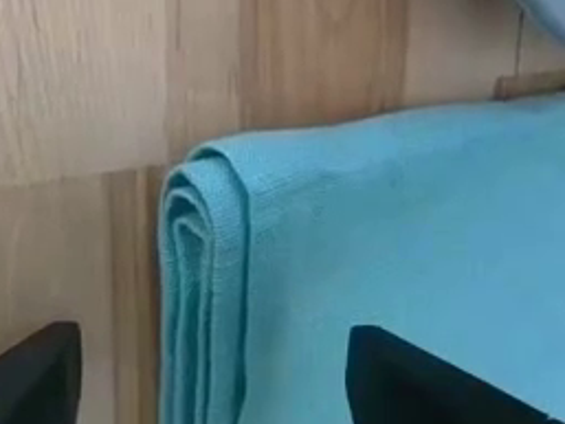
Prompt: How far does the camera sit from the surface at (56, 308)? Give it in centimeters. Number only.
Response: 9.9

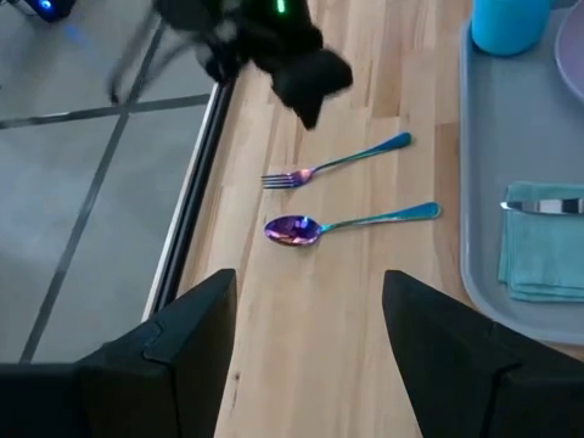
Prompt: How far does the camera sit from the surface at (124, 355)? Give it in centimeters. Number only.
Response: 6.0

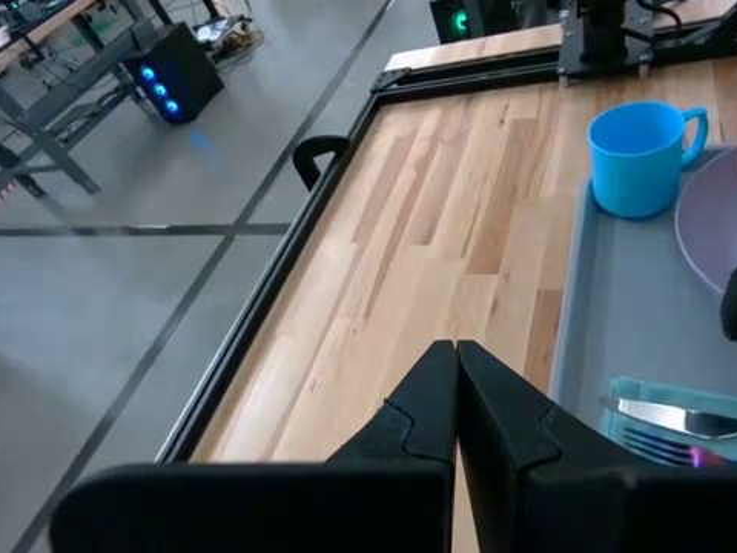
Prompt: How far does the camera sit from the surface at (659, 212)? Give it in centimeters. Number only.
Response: 48.9

